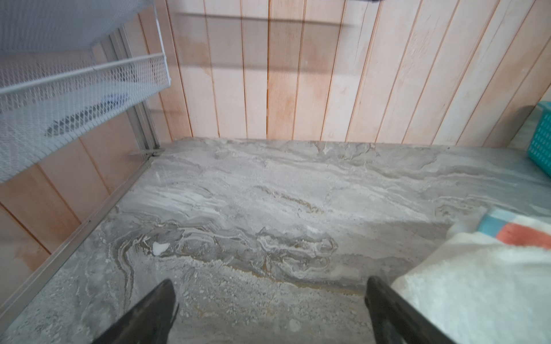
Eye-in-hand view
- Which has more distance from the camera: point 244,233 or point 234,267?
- Point 244,233.
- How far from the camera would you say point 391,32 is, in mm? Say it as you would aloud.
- Three hundred eighty millimetres.
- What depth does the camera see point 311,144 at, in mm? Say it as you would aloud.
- Four hundred seventy millimetres.
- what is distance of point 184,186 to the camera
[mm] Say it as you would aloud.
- Three hundred thirty millimetres.
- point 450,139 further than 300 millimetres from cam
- Yes.
